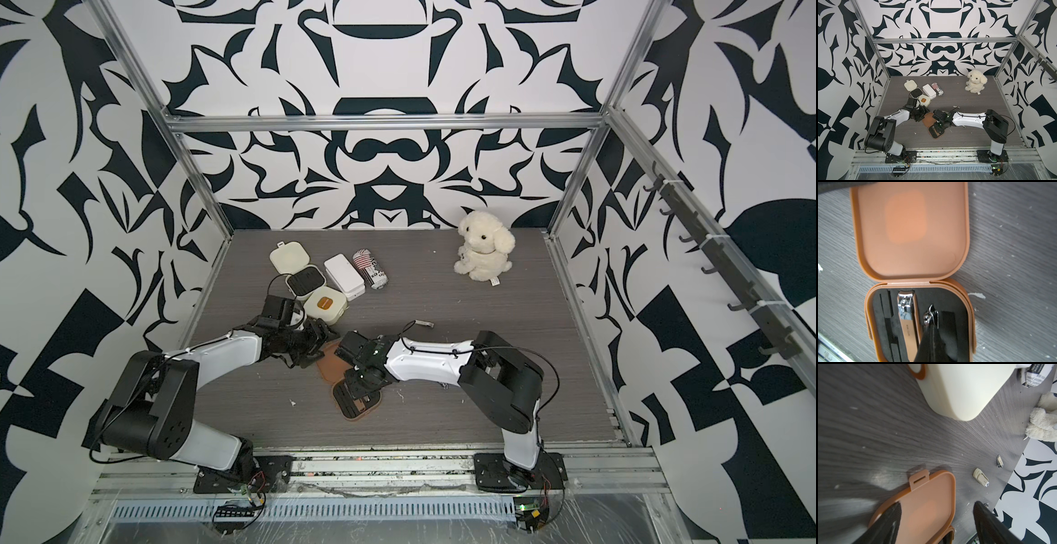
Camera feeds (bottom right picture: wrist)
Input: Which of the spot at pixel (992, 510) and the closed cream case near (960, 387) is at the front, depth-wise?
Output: closed cream case near (960, 387)
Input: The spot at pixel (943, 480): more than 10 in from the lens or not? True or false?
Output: false
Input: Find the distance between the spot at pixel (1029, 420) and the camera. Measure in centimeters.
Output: 39.0
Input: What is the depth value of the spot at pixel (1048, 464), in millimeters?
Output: 586
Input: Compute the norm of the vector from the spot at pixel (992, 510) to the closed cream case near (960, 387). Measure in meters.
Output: 0.723
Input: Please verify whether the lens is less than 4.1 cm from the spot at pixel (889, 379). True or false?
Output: false
